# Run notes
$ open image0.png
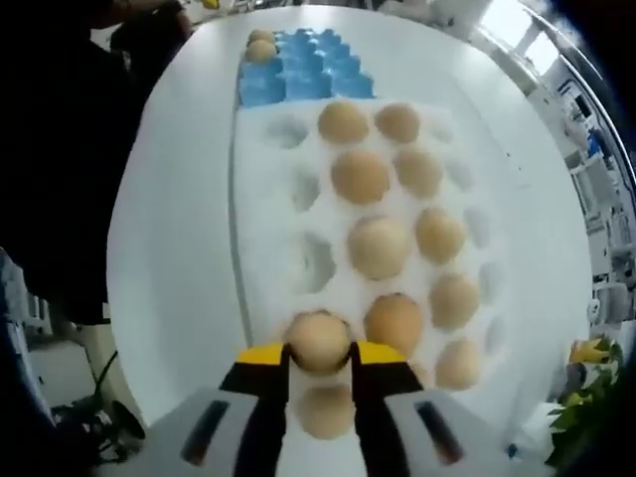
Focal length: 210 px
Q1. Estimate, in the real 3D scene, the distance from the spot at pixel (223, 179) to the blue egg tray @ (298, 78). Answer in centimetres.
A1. 13.6

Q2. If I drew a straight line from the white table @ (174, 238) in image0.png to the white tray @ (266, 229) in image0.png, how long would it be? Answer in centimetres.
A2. 10.3

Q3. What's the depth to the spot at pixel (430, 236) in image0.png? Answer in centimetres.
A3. 13.1

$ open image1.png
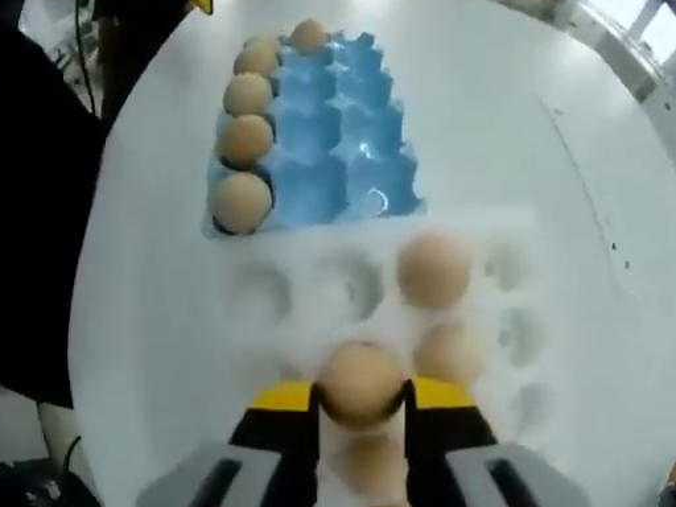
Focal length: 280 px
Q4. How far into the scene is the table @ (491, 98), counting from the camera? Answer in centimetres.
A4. 24.8

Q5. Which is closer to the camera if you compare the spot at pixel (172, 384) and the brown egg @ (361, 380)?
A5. brown egg @ (361, 380)

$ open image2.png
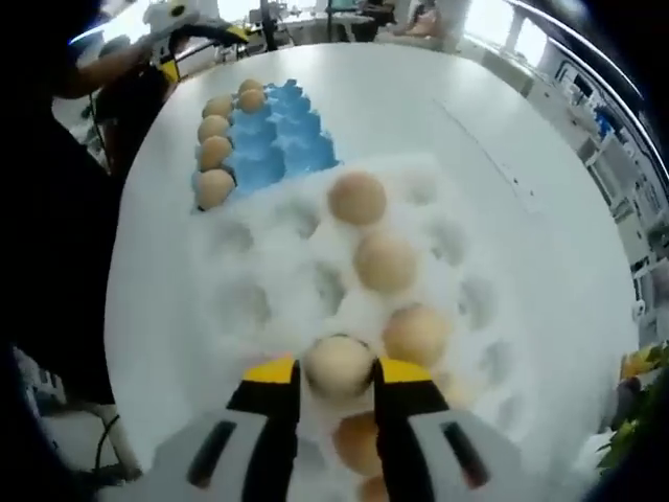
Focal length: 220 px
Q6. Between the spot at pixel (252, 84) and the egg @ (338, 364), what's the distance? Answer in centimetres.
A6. 35.2

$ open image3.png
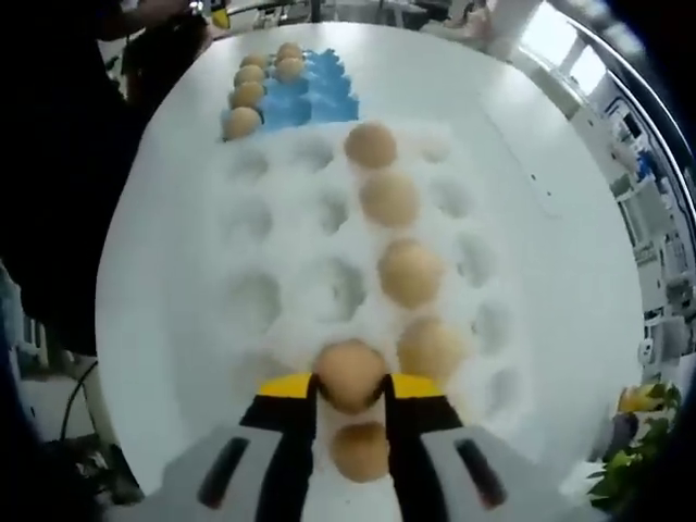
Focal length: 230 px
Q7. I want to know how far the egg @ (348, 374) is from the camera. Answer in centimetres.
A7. 10.4

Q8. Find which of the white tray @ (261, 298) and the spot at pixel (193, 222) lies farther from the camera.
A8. spot at pixel (193, 222)

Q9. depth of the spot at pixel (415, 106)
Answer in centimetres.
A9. 23.8

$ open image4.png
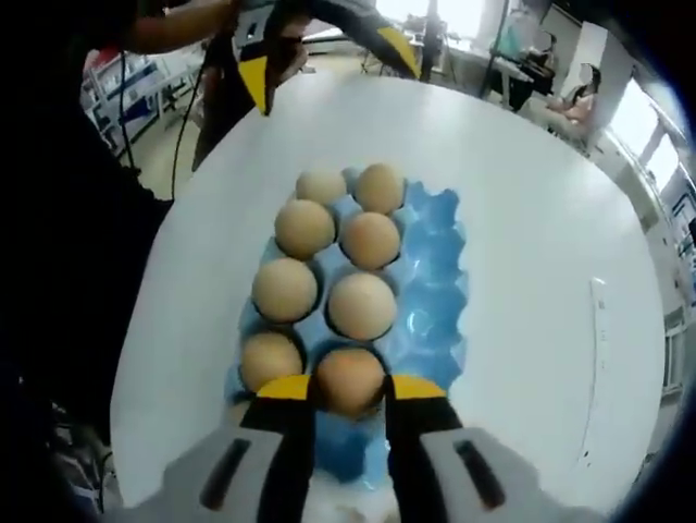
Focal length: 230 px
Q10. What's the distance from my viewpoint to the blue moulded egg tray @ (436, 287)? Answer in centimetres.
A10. 15.1

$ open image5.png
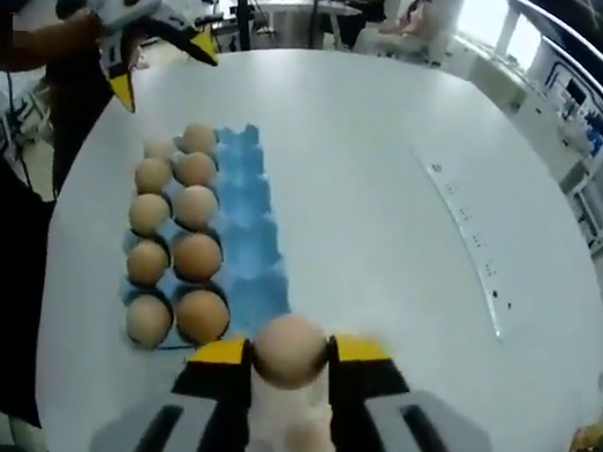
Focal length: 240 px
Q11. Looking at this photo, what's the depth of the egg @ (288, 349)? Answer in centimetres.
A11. 9.7

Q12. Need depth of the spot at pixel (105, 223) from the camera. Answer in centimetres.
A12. 21.9

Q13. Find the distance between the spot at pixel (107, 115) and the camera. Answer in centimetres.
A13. 34.2

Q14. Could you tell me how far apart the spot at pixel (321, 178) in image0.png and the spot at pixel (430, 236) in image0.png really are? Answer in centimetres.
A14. 8.7

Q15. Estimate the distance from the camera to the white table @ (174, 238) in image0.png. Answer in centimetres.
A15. 15.8

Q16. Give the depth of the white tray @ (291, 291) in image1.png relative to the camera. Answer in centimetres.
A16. 15.1

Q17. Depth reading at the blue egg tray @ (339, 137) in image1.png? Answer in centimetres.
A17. 18.2

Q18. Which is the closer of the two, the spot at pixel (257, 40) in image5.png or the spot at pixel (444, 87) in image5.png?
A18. spot at pixel (444, 87) in image5.png

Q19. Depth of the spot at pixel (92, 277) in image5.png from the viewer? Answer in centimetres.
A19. 18.4

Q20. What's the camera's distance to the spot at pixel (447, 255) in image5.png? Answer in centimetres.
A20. 24.2

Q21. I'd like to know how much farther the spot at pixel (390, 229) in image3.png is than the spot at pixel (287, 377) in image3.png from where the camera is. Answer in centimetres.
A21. 4.1

